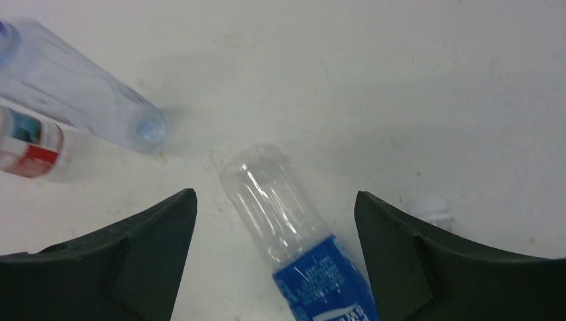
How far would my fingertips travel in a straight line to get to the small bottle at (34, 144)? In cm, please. Around 28.9 cm.
